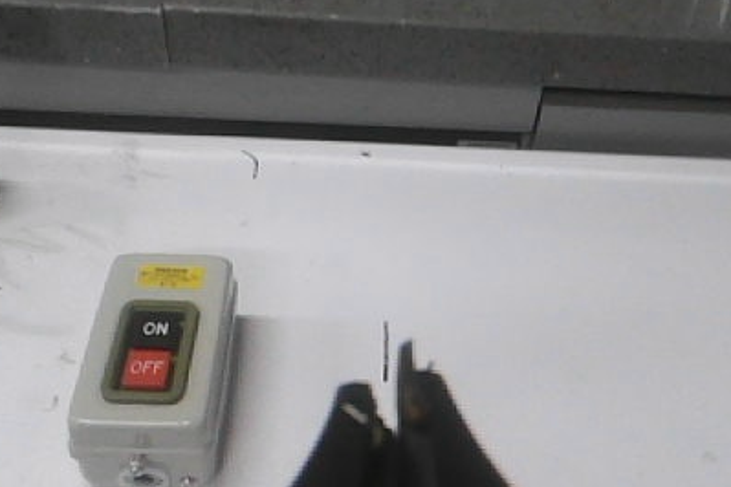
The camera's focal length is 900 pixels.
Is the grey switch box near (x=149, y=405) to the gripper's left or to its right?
left
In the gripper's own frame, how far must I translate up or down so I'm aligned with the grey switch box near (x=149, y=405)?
down by 13.1 cm
